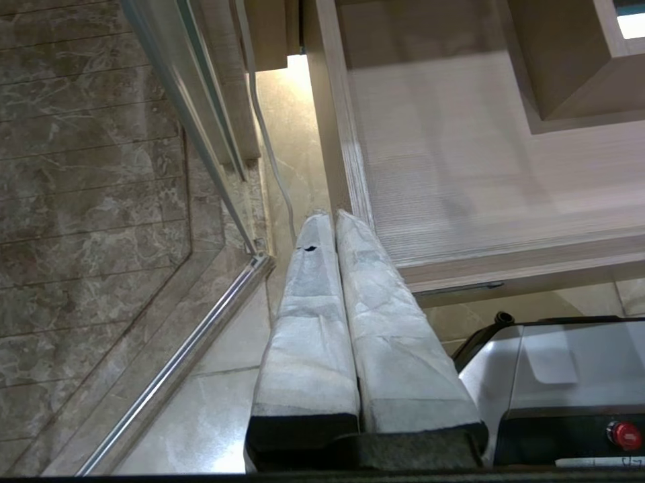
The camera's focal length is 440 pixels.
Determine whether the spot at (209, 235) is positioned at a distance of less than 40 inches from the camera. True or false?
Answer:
true
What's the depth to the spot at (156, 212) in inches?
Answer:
29.6 inches
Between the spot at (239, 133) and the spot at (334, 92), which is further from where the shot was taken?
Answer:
the spot at (239, 133)
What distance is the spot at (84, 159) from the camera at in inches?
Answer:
30.2 inches
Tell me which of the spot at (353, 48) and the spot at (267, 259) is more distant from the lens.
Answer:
the spot at (267, 259)
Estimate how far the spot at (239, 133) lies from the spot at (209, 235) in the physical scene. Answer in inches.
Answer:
7.5 inches
